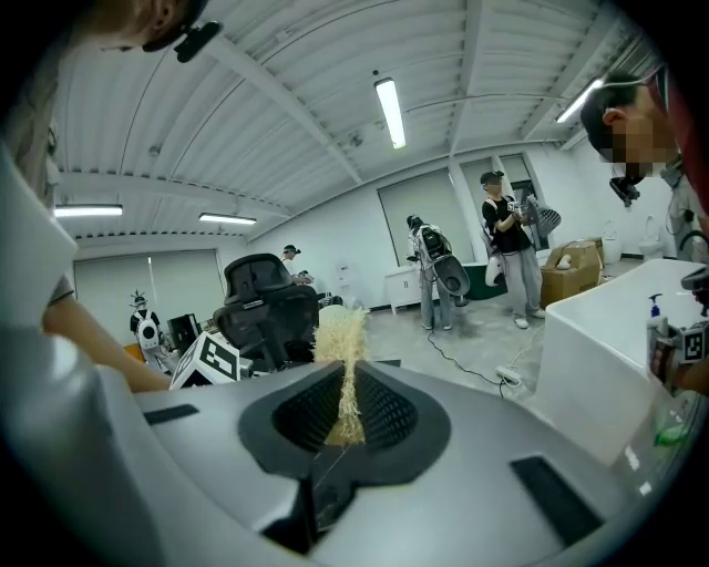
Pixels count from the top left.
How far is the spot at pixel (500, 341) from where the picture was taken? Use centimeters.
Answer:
Estimated at 122.8 centimeters.
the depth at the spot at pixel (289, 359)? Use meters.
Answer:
It's roughly 0.785 meters from the lens.
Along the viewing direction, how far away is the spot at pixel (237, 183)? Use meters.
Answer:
Somewhere near 2.091 meters.
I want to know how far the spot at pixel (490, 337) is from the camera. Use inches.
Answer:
I'd estimate 53.6 inches.
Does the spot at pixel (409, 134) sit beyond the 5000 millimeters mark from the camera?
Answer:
No.
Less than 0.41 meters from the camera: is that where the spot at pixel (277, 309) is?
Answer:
No.
